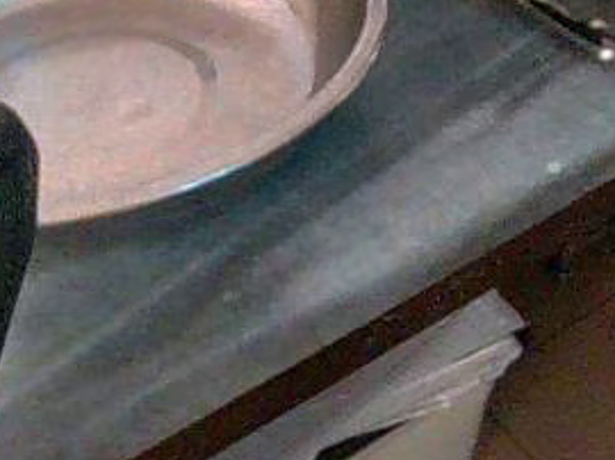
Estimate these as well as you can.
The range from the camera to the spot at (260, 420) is eight inches.
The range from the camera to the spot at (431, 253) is eight inches.
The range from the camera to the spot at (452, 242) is eight inches.
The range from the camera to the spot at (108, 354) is seven inches.
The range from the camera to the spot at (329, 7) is ten inches.
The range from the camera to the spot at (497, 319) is thirty inches.
